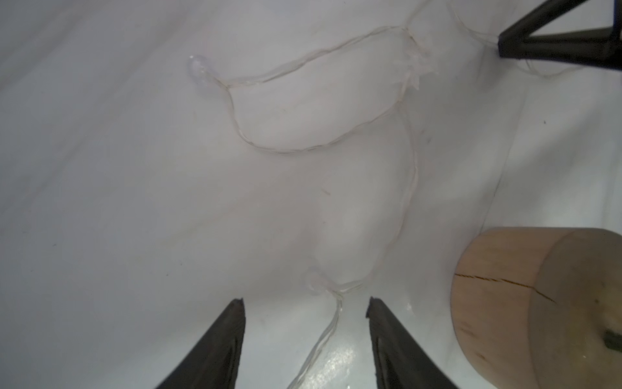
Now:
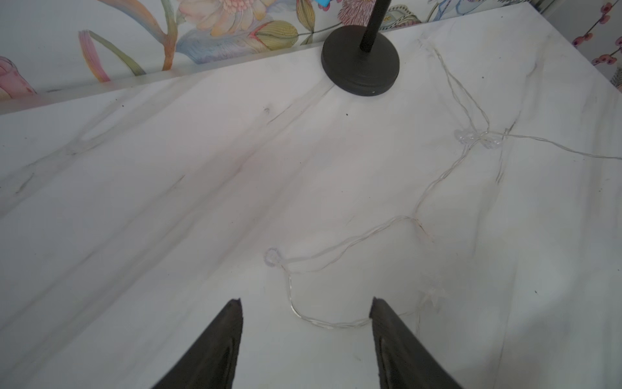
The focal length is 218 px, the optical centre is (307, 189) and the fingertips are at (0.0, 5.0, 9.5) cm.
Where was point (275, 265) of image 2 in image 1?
[205, 79]
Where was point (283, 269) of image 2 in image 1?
[218, 83]
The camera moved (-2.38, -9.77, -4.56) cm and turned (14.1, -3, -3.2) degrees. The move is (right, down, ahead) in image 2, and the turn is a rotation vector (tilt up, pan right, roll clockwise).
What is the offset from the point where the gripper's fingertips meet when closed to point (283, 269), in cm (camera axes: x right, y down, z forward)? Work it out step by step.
In image 1: (218, 83)
Lens distortion: small, but non-square pixels can throw off triangulation
Estimated depth: about 20.2 cm
Right of the camera: about -2.3 cm
Down from the camera: about 6.9 cm
Offset = (right, down, depth) - fingertips = (-2.3, 6.9, 20.2) - (0.0, 5.0, 9.5) = (-2.3, 1.9, 10.7) cm
If I closed now, would that point be between the fingertips? no
